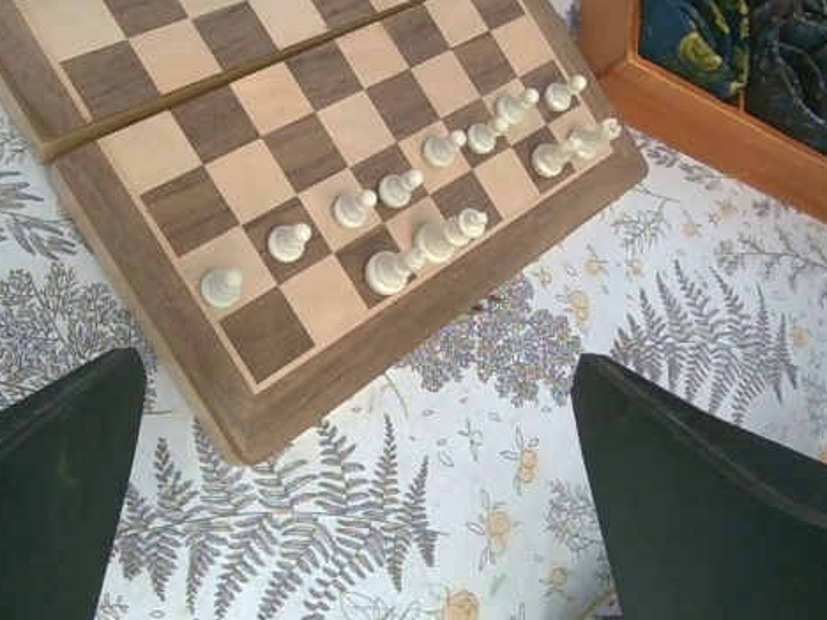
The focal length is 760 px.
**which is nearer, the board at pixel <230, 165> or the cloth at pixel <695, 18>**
The board is closest.

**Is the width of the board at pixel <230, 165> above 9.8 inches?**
no

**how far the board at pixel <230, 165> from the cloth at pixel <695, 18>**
Roughly 11.1 inches in a straight line.

